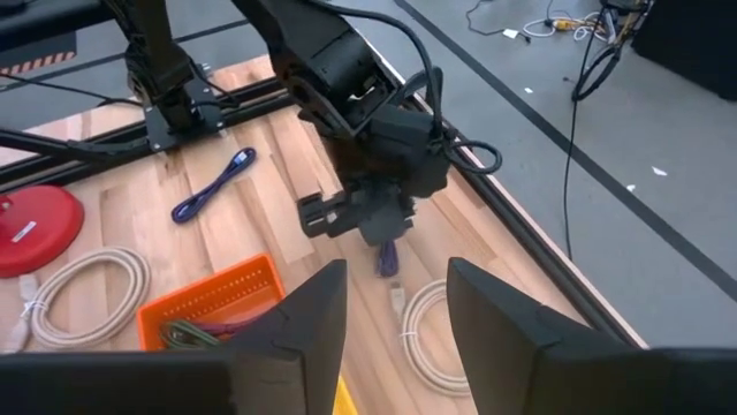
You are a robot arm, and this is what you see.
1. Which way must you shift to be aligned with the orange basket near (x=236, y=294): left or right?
Left.
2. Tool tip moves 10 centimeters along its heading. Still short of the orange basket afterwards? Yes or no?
Yes.
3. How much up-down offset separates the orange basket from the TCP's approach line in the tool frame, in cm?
20.1 centimeters down.
